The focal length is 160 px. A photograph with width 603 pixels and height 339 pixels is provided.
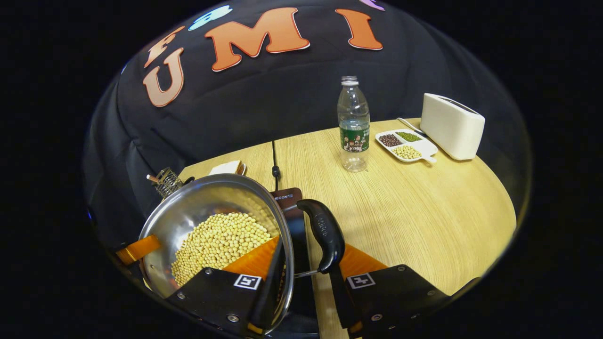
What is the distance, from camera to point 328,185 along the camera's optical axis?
1.004 ft

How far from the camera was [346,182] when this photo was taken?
30.2 centimetres

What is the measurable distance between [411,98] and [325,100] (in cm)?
46.1

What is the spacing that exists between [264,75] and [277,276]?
1.899 ft

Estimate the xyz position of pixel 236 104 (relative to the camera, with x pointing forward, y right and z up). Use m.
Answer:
(0.463, -0.237, 0.286)

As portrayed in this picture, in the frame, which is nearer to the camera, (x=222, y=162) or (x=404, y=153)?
(x=404, y=153)

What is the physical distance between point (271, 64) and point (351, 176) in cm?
48.4

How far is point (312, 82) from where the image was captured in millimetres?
455

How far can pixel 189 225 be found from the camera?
0.19 metres

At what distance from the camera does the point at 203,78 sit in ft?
1.17

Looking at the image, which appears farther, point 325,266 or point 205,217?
point 205,217

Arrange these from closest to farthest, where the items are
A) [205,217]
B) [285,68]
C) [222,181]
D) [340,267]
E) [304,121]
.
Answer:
[340,267] → [222,181] → [205,217] → [285,68] → [304,121]

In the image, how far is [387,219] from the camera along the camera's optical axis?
0.684 ft

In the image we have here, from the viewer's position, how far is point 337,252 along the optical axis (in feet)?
0.31

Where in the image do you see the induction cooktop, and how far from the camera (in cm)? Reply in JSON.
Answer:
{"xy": [288, 200], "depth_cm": 24.5}

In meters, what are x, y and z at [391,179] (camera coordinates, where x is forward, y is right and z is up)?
(0.277, 0.187, -0.014)

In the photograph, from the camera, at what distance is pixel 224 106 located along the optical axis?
457 mm

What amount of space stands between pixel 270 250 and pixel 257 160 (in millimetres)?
369
